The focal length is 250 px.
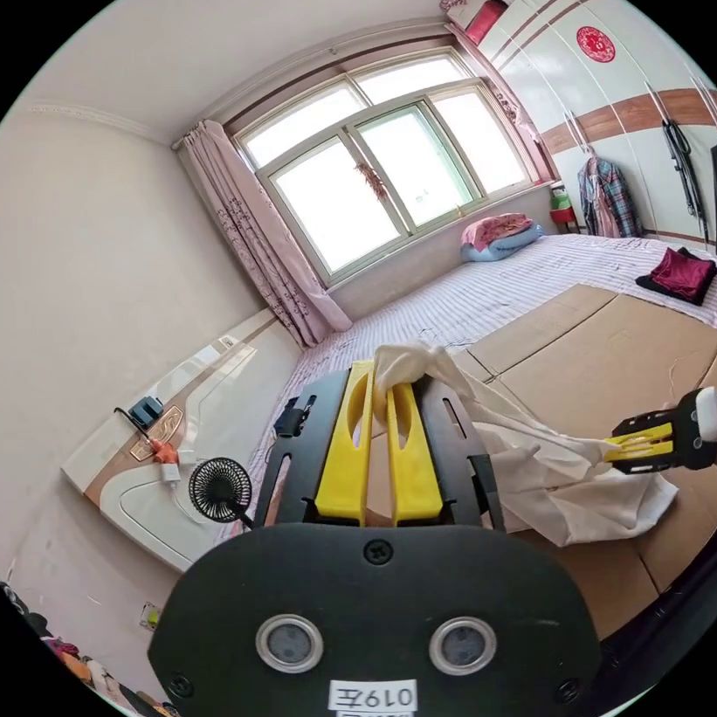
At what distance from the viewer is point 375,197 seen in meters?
2.278

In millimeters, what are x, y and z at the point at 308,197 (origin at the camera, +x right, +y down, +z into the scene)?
(-542, -1701, 2270)

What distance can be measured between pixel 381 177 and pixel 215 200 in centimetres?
167.6

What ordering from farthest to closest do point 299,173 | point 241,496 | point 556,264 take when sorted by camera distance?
point 299,173, point 556,264, point 241,496

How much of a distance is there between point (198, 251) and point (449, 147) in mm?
2741

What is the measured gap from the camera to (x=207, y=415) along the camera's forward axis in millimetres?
1035

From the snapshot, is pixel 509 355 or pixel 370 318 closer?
pixel 509 355

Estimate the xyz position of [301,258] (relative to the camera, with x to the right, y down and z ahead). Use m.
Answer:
(-0.528, -0.925, 2.137)

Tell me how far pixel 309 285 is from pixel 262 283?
0.462m

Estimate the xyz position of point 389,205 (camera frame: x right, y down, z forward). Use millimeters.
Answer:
(317, -1610, 2295)

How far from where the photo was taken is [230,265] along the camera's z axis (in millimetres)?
2040

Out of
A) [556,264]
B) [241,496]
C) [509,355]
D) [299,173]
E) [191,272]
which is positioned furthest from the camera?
[299,173]

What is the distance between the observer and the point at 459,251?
218.2cm

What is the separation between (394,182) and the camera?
7.294ft

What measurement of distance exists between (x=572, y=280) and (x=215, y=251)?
261.3 centimetres

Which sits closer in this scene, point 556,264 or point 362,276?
point 556,264

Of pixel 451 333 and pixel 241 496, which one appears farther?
pixel 451 333

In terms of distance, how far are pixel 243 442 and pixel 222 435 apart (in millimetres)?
126

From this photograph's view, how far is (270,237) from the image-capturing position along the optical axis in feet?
6.672

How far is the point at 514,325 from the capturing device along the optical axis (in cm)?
90.1

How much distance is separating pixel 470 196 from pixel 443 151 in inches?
24.11

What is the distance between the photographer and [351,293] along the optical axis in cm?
238.1

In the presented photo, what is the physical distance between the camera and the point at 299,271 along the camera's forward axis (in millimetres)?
2147
